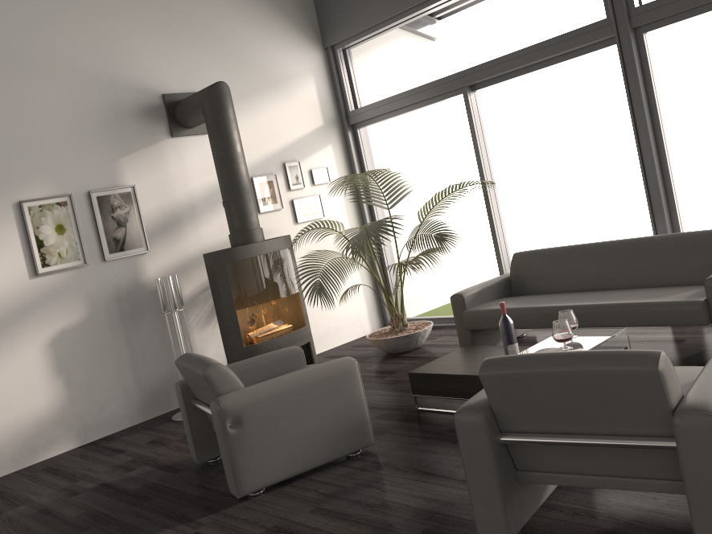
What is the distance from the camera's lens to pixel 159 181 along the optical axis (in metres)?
6.16

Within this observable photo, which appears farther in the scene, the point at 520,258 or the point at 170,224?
the point at 170,224

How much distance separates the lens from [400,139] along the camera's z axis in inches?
323

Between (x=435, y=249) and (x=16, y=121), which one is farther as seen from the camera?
(x=435, y=249)

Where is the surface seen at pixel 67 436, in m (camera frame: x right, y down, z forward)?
(-2.19, 1.28, 5.50)

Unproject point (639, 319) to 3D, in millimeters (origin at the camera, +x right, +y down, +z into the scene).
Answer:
(1748, 324, 4380)

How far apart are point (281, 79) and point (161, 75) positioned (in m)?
1.33

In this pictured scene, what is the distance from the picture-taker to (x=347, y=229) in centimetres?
700

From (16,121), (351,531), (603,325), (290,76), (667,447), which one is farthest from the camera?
(290,76)

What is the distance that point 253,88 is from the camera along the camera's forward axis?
688 cm

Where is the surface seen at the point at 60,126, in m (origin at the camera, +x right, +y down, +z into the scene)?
(-2.33, -1.11, 5.63)

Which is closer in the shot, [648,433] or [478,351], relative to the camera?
[648,433]

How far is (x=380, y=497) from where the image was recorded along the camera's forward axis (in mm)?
3387

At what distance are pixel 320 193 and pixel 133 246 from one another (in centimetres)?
212

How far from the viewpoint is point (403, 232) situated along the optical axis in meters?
8.11

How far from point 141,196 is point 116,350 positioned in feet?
4.24

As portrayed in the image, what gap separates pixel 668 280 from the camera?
4859mm

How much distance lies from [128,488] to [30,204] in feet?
7.82

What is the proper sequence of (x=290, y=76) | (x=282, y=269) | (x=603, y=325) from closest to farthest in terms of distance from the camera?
(x=603, y=325), (x=282, y=269), (x=290, y=76)

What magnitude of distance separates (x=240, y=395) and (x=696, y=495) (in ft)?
7.28

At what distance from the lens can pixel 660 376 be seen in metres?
2.22

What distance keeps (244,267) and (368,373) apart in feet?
4.38

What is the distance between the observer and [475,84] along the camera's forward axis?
21.1ft
